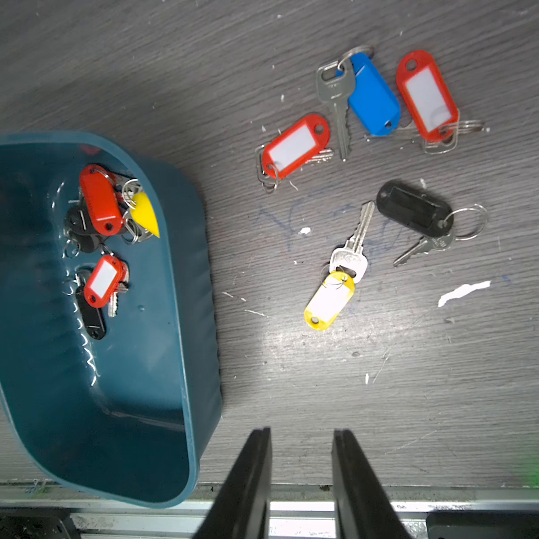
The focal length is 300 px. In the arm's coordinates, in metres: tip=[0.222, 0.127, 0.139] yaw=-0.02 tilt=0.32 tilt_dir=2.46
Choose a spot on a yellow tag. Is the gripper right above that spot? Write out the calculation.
Yellow tag: at (336, 290)
Spot straight below the gripper: (358, 296)
Gap right in the picture: about -0.015 m
Gap up in the picture: about 0.005 m
Picture right, in the arm's axes = (cos(yaw), sin(yaw)) = (cos(-0.02), sin(-0.02)) = (1.000, -0.020)
Picture up, in the arm's axes = (-sin(yaw), cos(yaw)) = (0.020, 1.000)
Move = gap right * picture right + gap up * picture up = -0.015 * (1.000, -0.020) + 0.005 * (0.020, 1.000) = (-0.015, 0.005) m
New position = tip + move = (0.222, 0.127) + (-0.015, 0.005) = (0.207, 0.132) m
Length of the move = sqrt((-0.015)^2 + 0.005^2) = 0.016 m
Lined up (within 0.02 m)? 0.016 < 0.02, so yes
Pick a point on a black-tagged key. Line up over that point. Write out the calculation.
Black-tagged key: at (405, 205)
Spot straight below the gripper: (358, 296)
Gap right in the picture: about 0.027 m
Gap up in the picture: about 0.062 m
Picture right, in the arm's axes = (cos(yaw), sin(yaw)) = (cos(-0.02), sin(-0.02)) = (1.000, -0.020)
Picture up, in the arm's axes = (-sin(yaw), cos(yaw)) = (0.020, 1.000)
Move = gap right * picture right + gap up * picture up = 0.027 * (1.000, -0.020) + 0.062 * (0.020, 1.000) = (0.028, 0.061) m
New position = tip + move = (0.222, 0.127) + (0.028, 0.061) = (0.250, 0.188) m
Length of the move = sqrt(0.028^2 + 0.061^2) = 0.067 m
Lined up before moving (within 0.02 m)? 0.067 >= 0.02, so no
